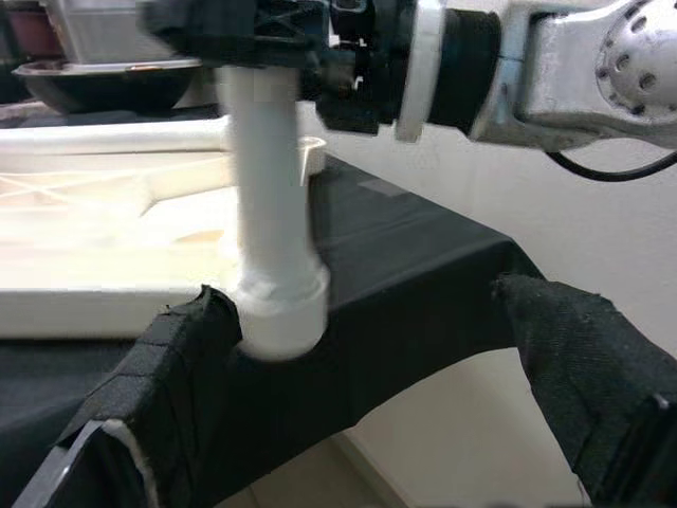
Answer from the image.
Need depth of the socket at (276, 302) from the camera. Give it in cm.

20.8 centimetres

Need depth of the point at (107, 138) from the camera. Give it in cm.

44.0 centimetres

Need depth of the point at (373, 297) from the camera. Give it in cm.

26.3 centimetres

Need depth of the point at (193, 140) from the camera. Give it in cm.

45.1 centimetres

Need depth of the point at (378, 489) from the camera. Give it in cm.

82.2 centimetres

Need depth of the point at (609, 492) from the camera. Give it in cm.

6.6 centimetres

